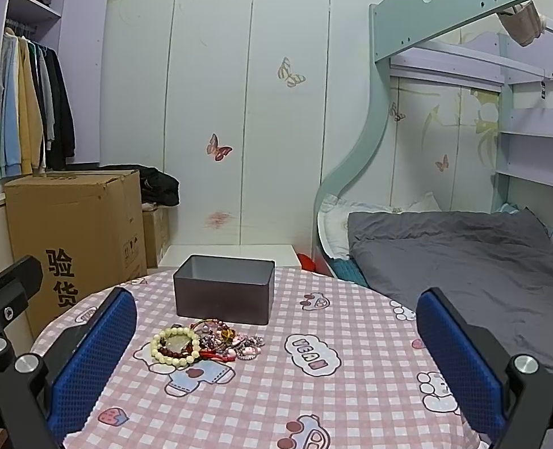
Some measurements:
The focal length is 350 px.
Question: How much distance separates the camera from point <486, 273>?
Options: 1.094 metres | 0.559 metres | 2.139 metres | 0.286 metres
Answer: 1.094 metres

Question: What distance is point <22, 95> from the camera at?
Options: 1.039 metres | 2.468 metres | 1.601 metres
Answer: 1.039 metres

Question: Please tell me the depth of point <326, 105> as seen from the camera.
Options: 1.665 metres | 3.280 metres | 0.429 metres | 0.845 metres
Answer: 1.665 metres

